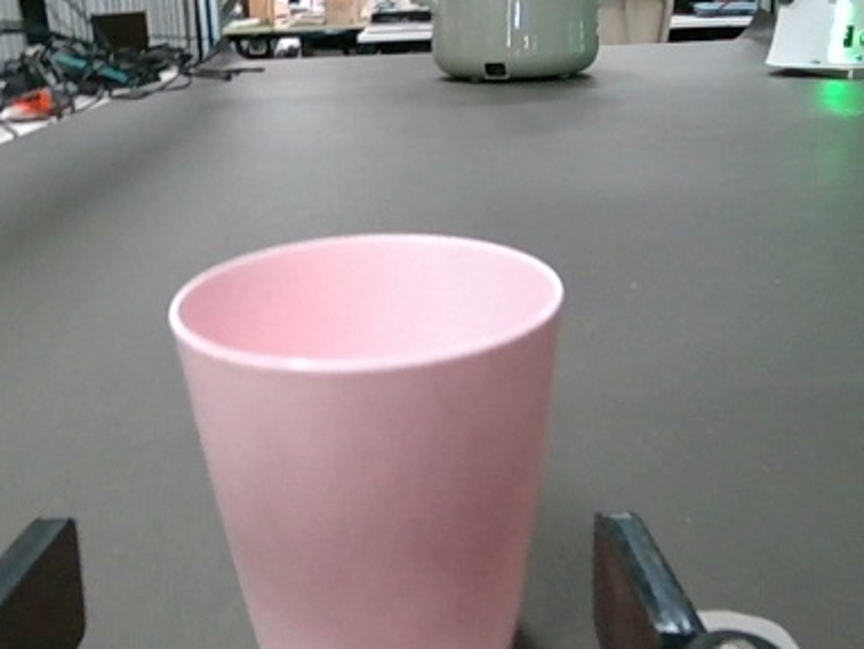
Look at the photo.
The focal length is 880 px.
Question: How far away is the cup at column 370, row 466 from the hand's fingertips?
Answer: 35mm, roughly.

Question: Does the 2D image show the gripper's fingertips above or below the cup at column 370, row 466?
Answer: In the 2D image, the gripper's fingertips are below the cup at column 370, row 466.

